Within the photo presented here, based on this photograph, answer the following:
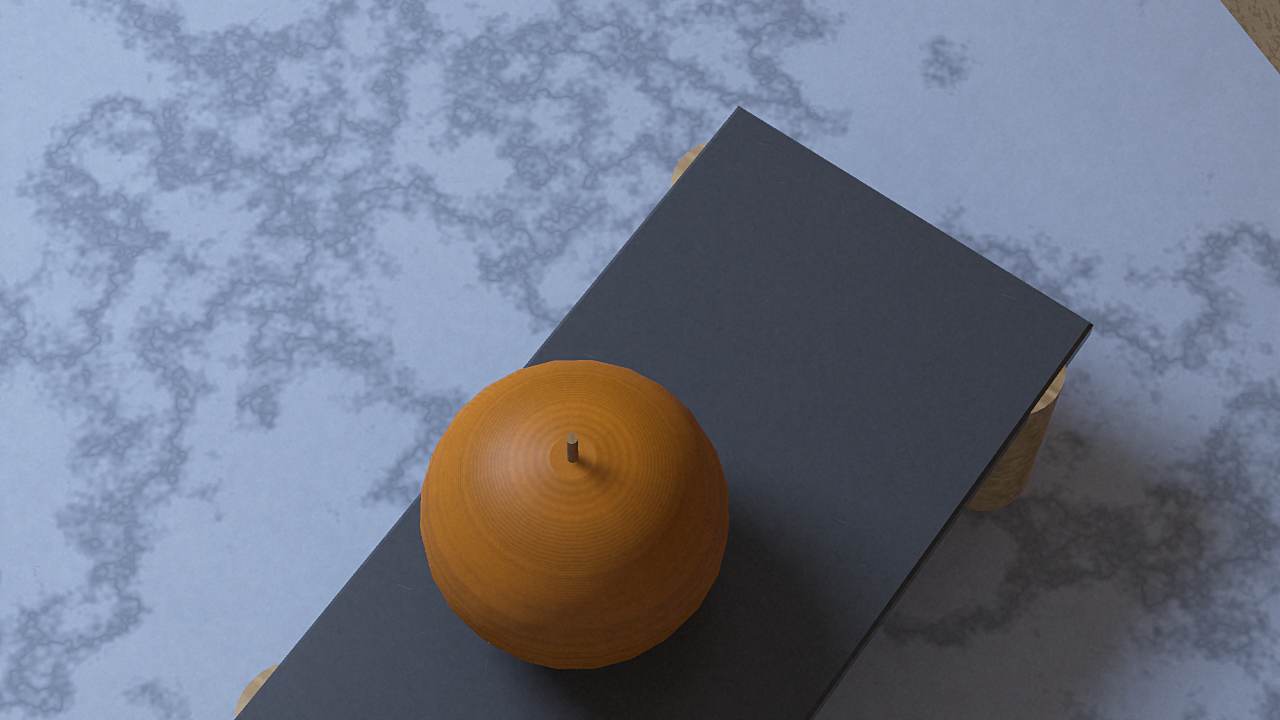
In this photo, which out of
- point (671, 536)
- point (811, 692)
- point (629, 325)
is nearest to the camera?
point (671, 536)

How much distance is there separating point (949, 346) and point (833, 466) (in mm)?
44

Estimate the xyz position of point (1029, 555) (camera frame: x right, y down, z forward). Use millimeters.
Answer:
(103, 52, 679)

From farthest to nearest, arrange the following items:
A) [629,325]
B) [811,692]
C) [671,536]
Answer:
[629,325], [811,692], [671,536]

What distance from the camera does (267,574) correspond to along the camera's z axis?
0.675m

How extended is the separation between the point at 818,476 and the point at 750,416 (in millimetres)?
23

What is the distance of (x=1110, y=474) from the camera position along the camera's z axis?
2.262ft

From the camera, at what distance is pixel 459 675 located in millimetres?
598

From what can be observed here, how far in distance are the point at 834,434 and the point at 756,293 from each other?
43mm

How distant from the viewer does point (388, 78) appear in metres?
0.741

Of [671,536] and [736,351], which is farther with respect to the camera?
[736,351]

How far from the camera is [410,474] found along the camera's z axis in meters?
0.688

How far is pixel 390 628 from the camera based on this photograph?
23.75 inches

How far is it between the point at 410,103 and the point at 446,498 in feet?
0.678

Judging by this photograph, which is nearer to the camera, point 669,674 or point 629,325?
point 669,674

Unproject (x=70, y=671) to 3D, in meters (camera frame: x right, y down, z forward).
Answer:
(-0.147, 0.080, 0.664)

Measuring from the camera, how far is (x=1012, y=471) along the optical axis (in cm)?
66.3

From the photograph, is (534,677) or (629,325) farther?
(629,325)

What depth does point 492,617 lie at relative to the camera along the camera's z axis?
560 mm

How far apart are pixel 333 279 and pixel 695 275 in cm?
12.1

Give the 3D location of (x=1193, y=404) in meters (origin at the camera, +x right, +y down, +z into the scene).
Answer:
(0.150, 0.012, 0.699)

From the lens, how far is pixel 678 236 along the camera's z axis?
0.649 metres
